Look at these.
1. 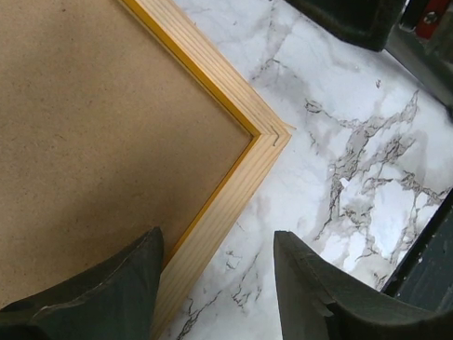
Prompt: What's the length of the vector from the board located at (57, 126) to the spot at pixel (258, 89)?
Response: 10.9 centimeters

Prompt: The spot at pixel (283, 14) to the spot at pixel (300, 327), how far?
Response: 18.8 centimeters

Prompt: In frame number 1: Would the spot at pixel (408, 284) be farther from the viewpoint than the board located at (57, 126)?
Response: yep

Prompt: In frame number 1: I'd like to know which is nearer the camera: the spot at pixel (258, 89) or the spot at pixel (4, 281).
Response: the spot at pixel (4, 281)

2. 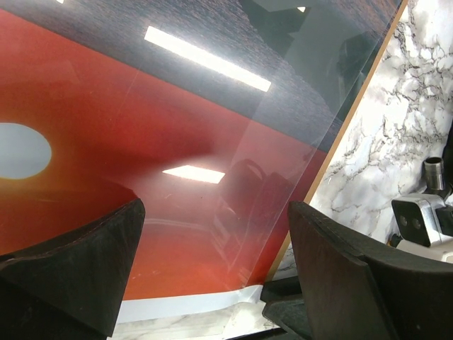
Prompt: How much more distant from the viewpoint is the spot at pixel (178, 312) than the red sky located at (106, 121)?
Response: 8.0 centimeters

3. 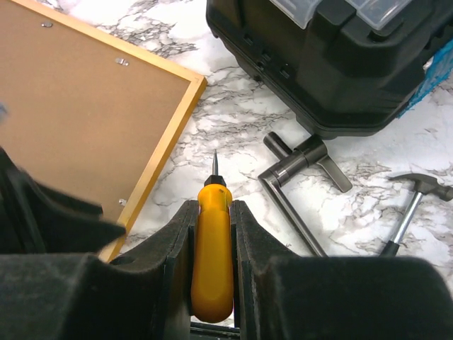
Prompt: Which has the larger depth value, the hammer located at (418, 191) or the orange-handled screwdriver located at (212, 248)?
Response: the hammer

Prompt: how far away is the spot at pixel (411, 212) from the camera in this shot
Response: 31.3 centimeters

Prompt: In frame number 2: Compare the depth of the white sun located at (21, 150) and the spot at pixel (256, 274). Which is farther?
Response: the spot at pixel (256, 274)

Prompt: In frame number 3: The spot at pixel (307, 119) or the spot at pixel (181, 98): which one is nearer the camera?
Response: the spot at pixel (307, 119)

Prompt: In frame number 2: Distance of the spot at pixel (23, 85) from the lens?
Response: 10.5 centimeters

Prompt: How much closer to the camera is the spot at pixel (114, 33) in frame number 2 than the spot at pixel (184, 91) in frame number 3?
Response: 27.2 centimeters

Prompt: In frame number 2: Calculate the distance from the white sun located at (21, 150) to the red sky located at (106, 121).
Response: 3.6 centimeters

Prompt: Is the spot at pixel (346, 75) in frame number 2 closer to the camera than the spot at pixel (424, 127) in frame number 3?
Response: yep

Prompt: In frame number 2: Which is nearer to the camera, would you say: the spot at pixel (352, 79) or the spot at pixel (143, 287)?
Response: the spot at pixel (143, 287)

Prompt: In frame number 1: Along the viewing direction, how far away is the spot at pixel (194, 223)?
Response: 16.0 centimeters

